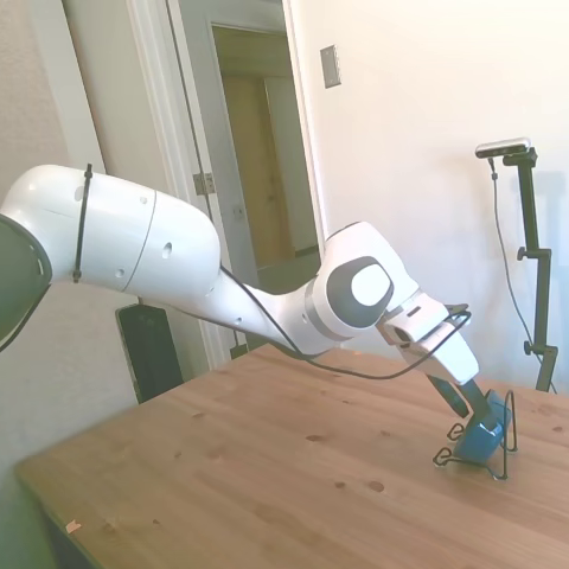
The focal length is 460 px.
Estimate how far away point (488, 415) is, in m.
0.647
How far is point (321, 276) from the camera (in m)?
0.585
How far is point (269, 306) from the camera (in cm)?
63.5
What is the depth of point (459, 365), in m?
0.590
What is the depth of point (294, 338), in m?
0.627
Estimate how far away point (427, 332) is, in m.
0.600
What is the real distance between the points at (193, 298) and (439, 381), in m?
0.411
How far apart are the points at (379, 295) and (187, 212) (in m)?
0.251
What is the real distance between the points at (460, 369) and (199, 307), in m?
0.328
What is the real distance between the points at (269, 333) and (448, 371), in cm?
24.3
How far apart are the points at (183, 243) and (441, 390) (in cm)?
46.5
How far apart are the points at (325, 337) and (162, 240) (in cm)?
24.4
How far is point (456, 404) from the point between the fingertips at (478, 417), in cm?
4.5
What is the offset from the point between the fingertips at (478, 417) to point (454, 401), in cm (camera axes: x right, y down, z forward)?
-2.8, -1.6, 3.7
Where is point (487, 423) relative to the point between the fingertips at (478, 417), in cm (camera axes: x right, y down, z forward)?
0.0, -0.6, -4.9
